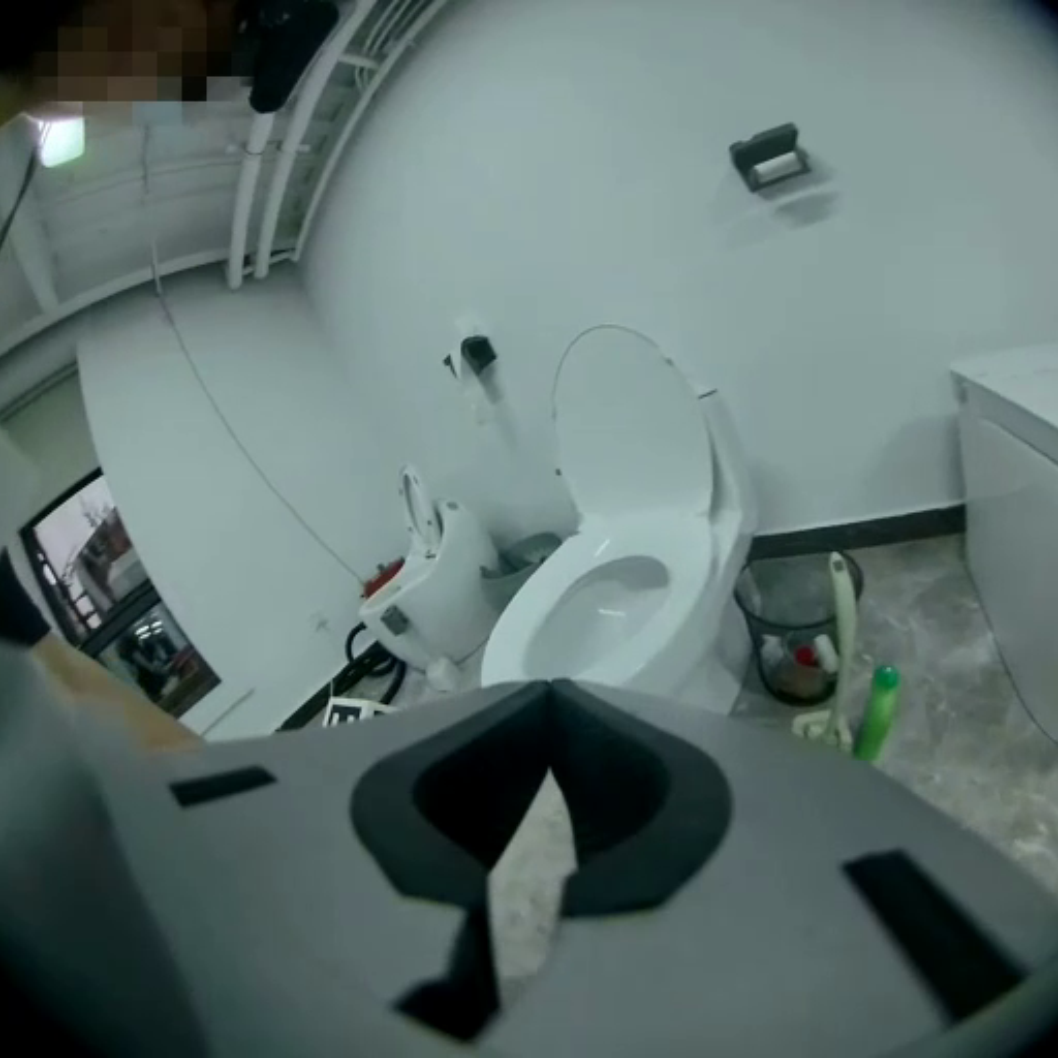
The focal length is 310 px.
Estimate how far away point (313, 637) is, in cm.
144.6
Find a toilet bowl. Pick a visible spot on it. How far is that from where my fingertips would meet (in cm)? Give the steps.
Where the fingertips would meet: at (530, 674), depth ≈ 10.7 cm
Toilet bowl: at (434, 612), depth ≈ 116.0 cm
Ahead = object depth - fingertip depth = 116.0 - 10.7 = 105.3 cm
Right of the fingertips ≈ -44.2 cm
Down from the fingertips ≈ 27.9 cm
Distance = √(ahead² + right² + down²) = √(105.3² + (-44.2)² + 27.9²) = 117.6 cm
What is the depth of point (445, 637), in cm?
119.3
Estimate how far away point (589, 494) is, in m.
0.742
